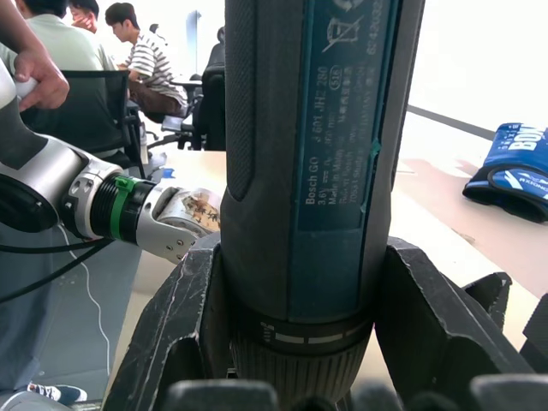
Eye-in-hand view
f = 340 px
lens-to-spot at pixel (71, 230) distance (centimeters) = 28.3
spatial distance the spot at pixel (433, 268) to the spot at pixel (413, 289) (centimeters) = 0.8
depth to the spot at pixel (54, 214) (centimeters) = 26.6
camera-to-spot at pixel (413, 289) distance (centimeters) = 6.5
lens-to-spot at pixel (433, 268) distance (centimeters) = 6.9
distance from camera to the spot at pixel (266, 246) (centimeters) = 6.5
the spot at pixel (258, 243) distance from viewpoint (centimeters) = 6.5
